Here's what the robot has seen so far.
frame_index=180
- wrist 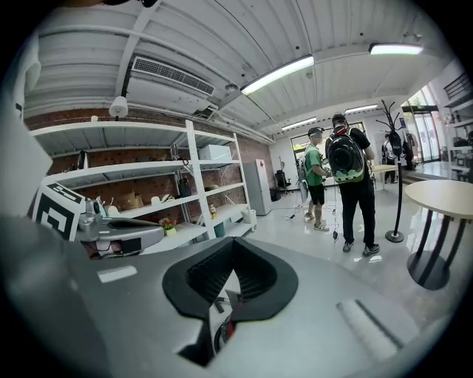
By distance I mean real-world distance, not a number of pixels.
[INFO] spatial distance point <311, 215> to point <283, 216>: 2.1 feet
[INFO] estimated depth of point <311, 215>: 6.4 feet
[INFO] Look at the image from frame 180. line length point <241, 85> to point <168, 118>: 4.7 feet
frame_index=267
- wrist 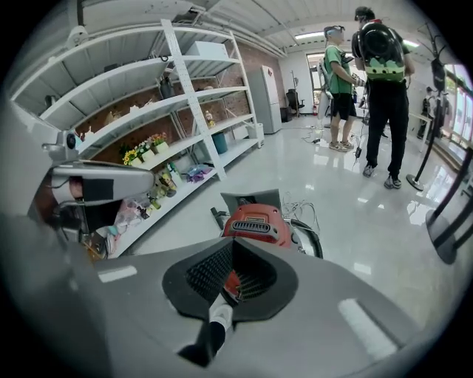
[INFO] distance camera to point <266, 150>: 5.6 feet
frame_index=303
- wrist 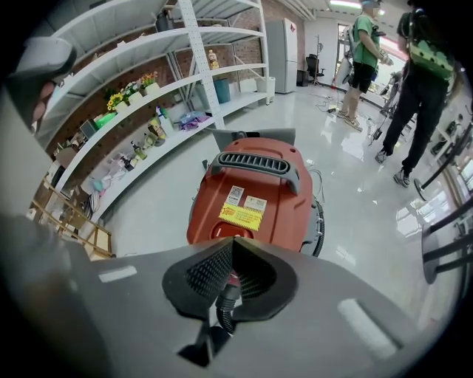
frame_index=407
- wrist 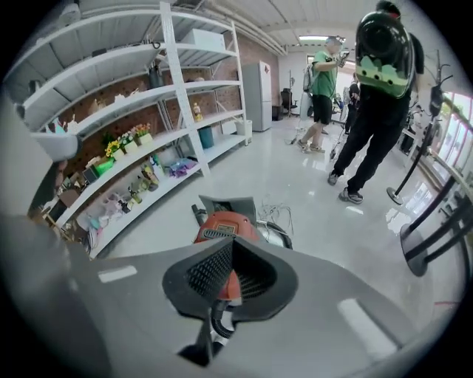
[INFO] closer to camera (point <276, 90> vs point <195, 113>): point <195, 113>
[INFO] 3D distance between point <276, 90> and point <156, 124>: 13.6 feet
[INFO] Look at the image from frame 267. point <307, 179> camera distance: 3.2 feet
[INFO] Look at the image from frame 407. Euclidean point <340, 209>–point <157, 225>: 5.2 feet
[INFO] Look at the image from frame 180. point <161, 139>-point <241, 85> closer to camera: point <161, 139>
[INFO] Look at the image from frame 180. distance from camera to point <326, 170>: 4.2 feet
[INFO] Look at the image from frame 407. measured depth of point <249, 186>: 3.5 feet
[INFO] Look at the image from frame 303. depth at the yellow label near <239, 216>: 0.5 feet
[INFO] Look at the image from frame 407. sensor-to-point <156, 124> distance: 3.7 feet
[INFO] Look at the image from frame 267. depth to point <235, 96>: 6.2 feet
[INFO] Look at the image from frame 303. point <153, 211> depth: 2.3 feet
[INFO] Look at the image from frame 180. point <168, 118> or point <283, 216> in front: point <168, 118>
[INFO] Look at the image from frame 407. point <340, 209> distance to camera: 2.4 feet
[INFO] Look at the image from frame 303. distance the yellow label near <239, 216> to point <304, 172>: 0.4 feet
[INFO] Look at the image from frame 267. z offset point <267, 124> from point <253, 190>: 3.7 feet
